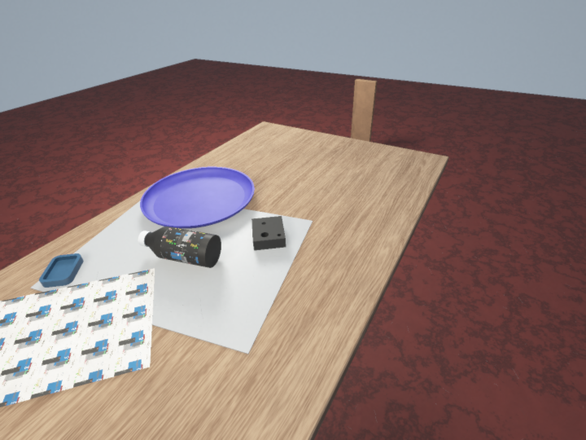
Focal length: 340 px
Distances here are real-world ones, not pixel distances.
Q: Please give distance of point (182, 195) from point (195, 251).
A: 0.283 m
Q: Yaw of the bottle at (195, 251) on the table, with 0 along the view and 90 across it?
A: 72 deg
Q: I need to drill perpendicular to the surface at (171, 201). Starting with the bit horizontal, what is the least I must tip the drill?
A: 90 deg
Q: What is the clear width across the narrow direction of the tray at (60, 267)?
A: 0.041 m
